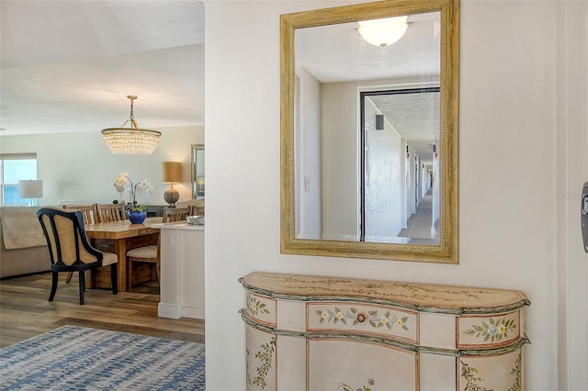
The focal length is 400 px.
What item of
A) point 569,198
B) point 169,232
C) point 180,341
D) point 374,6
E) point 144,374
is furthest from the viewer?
point 169,232

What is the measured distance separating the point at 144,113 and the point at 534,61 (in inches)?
231

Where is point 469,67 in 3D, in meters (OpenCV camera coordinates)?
(0.72, -0.52, 1.65)

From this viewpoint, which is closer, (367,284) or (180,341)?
(367,284)

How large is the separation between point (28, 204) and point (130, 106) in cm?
472

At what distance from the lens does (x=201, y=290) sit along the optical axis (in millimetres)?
3576

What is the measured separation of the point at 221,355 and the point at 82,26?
2.09 metres

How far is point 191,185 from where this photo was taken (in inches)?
290

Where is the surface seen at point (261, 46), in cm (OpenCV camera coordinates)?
(-16, -72, 195)

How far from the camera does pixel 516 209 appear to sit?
1.62m

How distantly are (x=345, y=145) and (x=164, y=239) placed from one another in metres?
2.35

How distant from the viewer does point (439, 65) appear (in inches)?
66.3

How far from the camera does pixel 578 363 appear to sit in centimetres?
144

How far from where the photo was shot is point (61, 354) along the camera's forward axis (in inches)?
110

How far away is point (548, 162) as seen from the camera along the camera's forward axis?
1581 mm

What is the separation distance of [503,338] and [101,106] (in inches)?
232

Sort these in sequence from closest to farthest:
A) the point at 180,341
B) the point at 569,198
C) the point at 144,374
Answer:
the point at 569,198 < the point at 144,374 < the point at 180,341

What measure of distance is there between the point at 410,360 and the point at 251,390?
69 cm

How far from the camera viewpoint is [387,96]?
1.82 metres

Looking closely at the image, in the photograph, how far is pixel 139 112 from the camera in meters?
6.29

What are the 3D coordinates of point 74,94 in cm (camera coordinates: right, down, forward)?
(-275, -127, 506)

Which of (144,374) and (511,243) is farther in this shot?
(144,374)

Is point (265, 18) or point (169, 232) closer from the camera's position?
point (265, 18)
